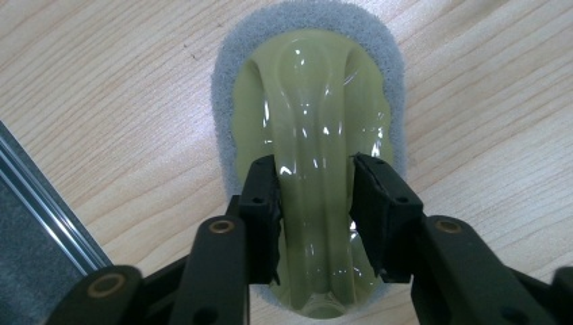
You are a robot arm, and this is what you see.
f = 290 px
| depth reading for the surface at <311, 230> | 92 millimeters |
| relative depth the surface at <210, 207> wrt the scrubber at pixel <314, 136> | 64 millimeters |
| the surface at <499, 107>/the surface at <331, 159> closer to camera | the surface at <331, 159> |
| the surface at <329, 174> depth (from camera) | 90 millimeters |
| Euclidean distance the surface at <311, 230> to the scrubber at pixel <314, 136> | 29 millimeters |
